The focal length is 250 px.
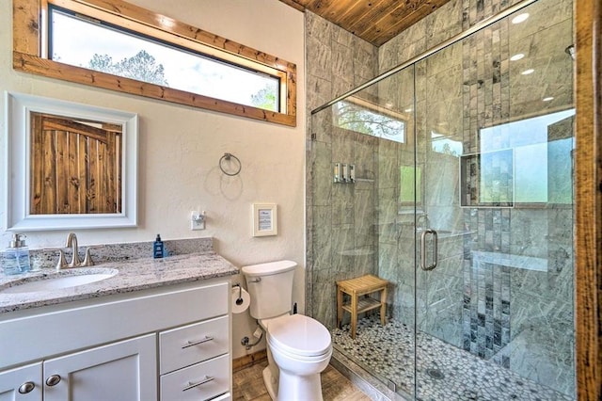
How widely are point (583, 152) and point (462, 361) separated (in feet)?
7.15

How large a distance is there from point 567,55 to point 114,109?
2761 mm

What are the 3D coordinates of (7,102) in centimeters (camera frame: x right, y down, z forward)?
(-144, -48, 125)

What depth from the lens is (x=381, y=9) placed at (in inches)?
86.7

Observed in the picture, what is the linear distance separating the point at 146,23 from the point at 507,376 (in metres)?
3.33

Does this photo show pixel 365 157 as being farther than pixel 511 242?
Yes

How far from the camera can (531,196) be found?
5.80 feet

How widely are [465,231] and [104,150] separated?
2606mm

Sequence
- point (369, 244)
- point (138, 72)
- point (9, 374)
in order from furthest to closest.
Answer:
1. point (369, 244)
2. point (138, 72)
3. point (9, 374)

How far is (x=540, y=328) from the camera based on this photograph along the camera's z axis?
1.70 metres

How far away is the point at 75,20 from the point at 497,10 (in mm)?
2795

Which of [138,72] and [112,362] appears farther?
[138,72]

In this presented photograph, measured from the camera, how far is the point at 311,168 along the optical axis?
7.42 feet

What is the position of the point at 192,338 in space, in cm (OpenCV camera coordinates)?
(-52, 66, 122)

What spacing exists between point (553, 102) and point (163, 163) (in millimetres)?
2558

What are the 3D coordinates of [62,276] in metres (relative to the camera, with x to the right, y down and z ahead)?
(-1.20, 0.38, 1.28)

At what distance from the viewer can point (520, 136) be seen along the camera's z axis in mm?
1818

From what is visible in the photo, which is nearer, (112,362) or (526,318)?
(112,362)

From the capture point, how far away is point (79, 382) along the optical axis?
1006 millimetres

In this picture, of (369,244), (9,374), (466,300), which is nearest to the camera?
(9,374)

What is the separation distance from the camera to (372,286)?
91.0 inches

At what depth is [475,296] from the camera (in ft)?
6.59

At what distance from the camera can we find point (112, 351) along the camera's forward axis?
3.43 feet
